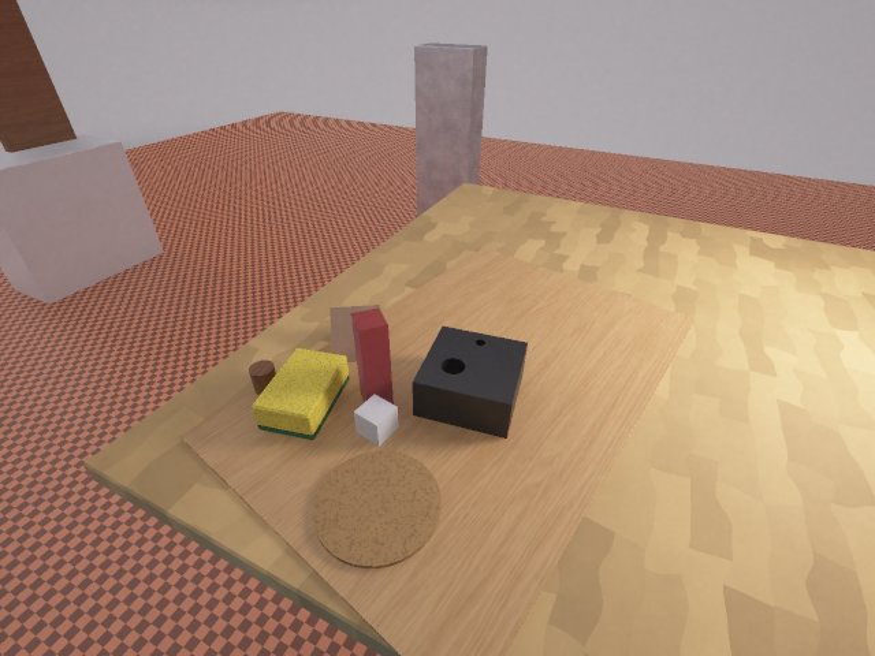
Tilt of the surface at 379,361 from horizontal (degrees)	90°
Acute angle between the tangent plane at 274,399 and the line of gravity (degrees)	90°
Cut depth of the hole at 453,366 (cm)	1.4 cm
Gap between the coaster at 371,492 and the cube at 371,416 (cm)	0.8 cm
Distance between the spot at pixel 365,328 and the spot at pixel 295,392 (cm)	10.1 cm
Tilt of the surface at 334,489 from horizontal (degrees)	0°
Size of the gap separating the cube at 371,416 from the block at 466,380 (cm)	2.1 cm
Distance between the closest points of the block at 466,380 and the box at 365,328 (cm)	2.3 cm
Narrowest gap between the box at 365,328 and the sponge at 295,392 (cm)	2.0 cm
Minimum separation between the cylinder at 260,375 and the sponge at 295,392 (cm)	0.9 cm
